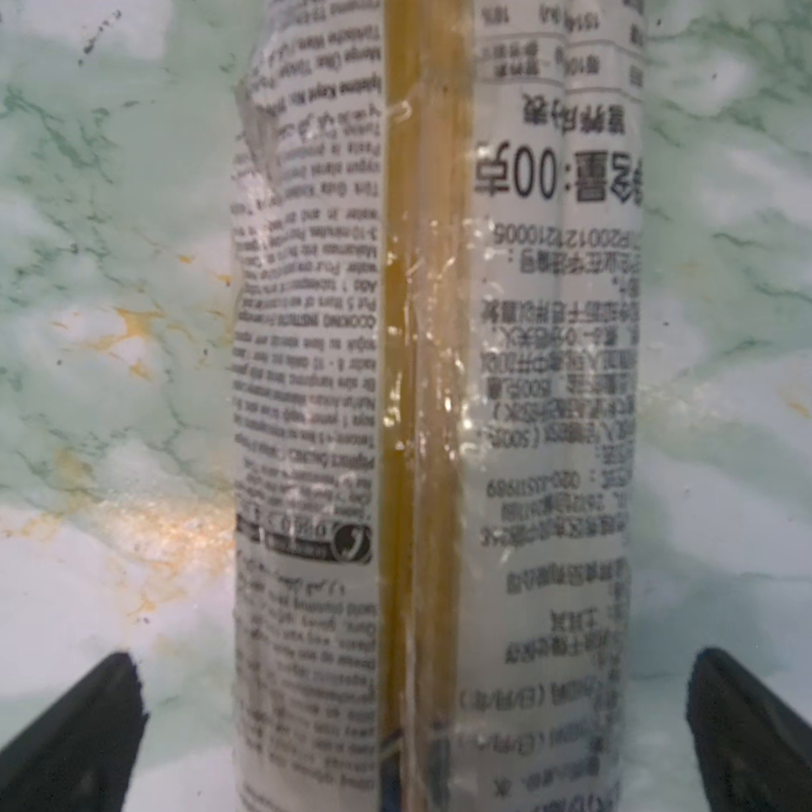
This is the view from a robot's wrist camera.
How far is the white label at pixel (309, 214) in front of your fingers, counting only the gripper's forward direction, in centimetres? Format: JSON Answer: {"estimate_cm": 3.2}
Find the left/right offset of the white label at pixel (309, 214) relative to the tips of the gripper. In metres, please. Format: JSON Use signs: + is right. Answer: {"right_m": -0.015}
